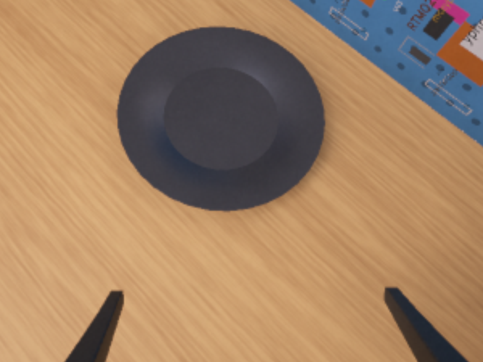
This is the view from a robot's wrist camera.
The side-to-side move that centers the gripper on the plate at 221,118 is 0.9 centimetres left.
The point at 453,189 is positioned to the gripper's right.
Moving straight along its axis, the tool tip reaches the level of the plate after 28.5 centimetres.
